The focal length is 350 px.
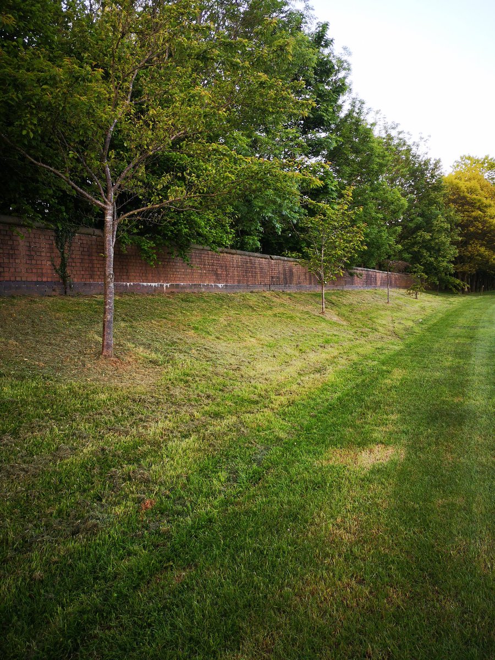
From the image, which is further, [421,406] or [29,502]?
[421,406]

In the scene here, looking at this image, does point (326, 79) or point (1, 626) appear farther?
point (326, 79)

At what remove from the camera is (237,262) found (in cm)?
1362

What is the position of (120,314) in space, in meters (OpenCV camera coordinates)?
(-2.85, -0.34, 7.85)

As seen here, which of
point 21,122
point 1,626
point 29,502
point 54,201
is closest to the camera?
point 1,626

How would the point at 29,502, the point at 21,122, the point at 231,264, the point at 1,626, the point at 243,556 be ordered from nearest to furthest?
the point at 1,626 < the point at 243,556 < the point at 29,502 < the point at 21,122 < the point at 231,264

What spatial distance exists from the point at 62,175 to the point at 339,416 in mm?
5304

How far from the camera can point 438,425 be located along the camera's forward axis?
13.4 feet

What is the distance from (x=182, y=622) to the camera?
1.75 m

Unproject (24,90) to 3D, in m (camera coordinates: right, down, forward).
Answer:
(-2.75, -2.96, 4.31)

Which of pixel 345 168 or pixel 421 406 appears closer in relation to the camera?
pixel 421 406

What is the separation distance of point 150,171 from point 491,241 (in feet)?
149

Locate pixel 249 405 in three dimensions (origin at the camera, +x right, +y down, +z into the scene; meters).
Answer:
(0.03, 1.03, 4.80)

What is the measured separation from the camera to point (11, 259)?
732 centimetres

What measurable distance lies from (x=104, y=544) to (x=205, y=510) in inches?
28.1

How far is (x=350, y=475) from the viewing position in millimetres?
3096

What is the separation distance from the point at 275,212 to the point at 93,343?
12067mm

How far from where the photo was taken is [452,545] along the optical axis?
2184 millimetres

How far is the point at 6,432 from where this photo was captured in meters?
3.28

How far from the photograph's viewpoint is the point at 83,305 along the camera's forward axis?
25.6 ft

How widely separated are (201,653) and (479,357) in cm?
783

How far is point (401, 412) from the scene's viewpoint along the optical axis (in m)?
4.57

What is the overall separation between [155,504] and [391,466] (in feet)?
6.88
